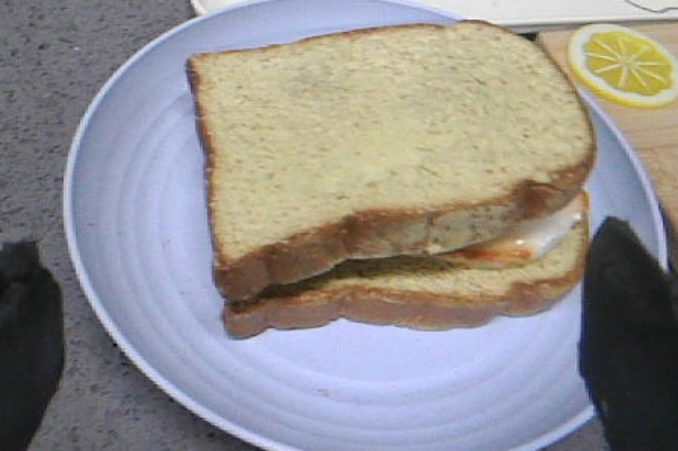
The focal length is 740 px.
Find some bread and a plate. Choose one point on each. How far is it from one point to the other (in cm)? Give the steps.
Bread: pixel (397, 139), depth: about 25.9 cm
Plate: pixel (347, 397), depth: about 25.0 cm
Offset across the image: about 8.8 cm
Depth offset = 25.9 - 25.0 = 0.9 cm
Total distance = sqrt(offset across the image^2 + depth offset^2) = sqrt(8.8^2 + 0.9^2) = 8.8 cm
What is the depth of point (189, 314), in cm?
26.2
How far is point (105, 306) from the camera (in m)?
0.235
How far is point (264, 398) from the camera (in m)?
0.242
